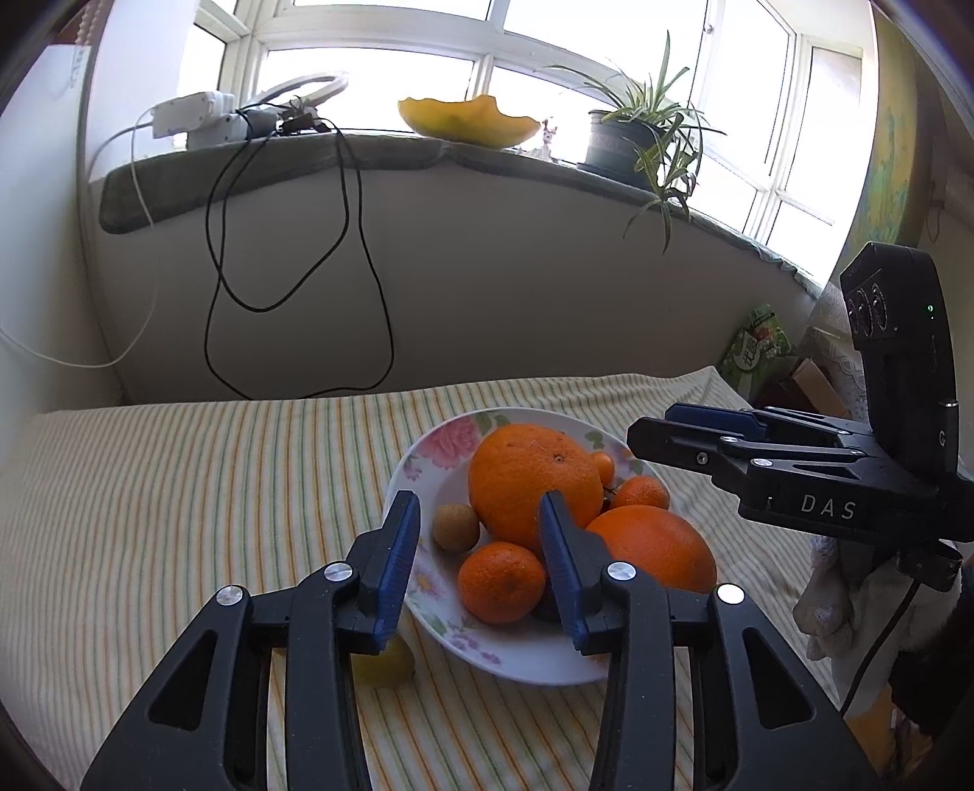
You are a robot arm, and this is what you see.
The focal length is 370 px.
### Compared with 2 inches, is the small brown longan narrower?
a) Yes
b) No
a) Yes

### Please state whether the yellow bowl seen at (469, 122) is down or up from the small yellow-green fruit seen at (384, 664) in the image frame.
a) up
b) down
a) up

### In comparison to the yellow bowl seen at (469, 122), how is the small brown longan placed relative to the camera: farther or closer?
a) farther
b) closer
b) closer

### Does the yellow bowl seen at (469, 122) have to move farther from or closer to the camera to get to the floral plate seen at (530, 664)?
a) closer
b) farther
a) closer

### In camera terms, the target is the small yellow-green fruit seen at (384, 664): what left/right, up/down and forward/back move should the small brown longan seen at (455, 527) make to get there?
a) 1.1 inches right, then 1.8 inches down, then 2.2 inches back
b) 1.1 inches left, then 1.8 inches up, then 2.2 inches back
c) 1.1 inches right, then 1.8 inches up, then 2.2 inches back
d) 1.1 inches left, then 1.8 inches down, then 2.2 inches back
d) 1.1 inches left, then 1.8 inches down, then 2.2 inches back

